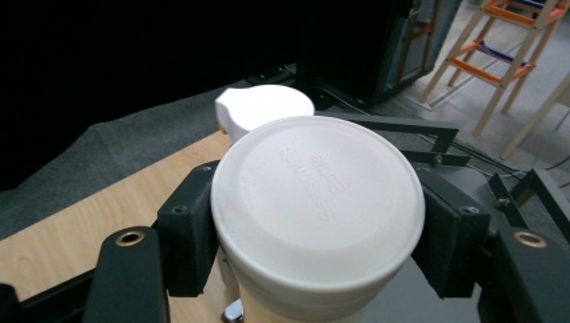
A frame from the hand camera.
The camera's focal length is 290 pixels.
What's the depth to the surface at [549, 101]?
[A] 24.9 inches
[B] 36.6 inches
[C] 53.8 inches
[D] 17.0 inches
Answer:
C
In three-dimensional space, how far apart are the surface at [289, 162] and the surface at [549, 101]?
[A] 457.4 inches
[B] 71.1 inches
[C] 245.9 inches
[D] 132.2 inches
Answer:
B
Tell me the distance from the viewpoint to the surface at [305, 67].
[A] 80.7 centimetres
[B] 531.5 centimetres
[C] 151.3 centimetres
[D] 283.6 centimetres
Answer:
C
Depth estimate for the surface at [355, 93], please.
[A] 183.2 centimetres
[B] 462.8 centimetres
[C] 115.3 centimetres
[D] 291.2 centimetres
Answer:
A
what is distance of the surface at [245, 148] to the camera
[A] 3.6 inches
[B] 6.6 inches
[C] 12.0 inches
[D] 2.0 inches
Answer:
A
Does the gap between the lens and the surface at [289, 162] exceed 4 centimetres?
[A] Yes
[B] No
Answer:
A
